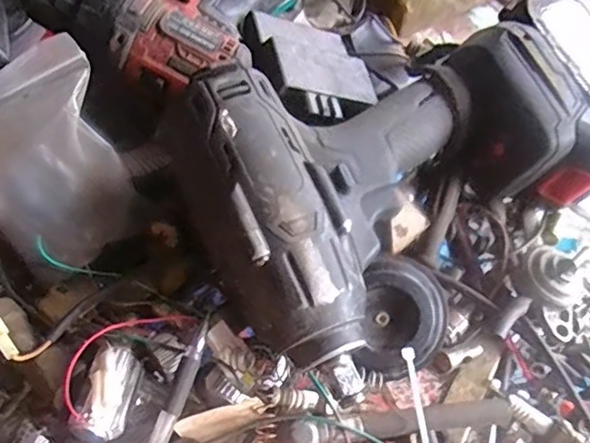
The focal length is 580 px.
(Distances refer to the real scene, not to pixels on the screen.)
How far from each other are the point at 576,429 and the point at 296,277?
0.17 metres

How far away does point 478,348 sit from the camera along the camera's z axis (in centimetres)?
33.3

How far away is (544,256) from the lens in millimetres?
352

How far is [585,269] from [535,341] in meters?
0.08

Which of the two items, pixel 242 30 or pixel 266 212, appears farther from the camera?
pixel 242 30

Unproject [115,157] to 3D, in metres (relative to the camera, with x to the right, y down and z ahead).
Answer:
(-0.102, -0.035, 0.321)

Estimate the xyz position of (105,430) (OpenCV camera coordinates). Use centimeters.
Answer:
(-9.4, 10.4, 26.7)

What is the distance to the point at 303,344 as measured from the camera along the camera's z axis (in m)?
0.27

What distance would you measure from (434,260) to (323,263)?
114 mm

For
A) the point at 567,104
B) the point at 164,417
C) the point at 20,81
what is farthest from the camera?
the point at 567,104

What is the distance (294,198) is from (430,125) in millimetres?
111

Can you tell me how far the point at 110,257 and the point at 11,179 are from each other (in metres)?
0.07

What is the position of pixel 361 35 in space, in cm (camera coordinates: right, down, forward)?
(4.1, -12.4, 43.7)

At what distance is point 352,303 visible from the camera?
0.28 m

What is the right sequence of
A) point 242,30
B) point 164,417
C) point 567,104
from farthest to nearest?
1. point 242,30
2. point 567,104
3. point 164,417

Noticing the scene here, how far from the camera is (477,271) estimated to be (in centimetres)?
36.7

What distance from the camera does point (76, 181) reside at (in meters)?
0.31

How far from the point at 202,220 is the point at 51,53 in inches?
4.67

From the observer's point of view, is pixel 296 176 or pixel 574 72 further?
pixel 574 72

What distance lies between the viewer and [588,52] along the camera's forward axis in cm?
37.1

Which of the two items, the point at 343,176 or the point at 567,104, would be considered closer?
the point at 343,176

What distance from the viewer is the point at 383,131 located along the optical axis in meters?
0.34

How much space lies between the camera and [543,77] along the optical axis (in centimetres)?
35.6
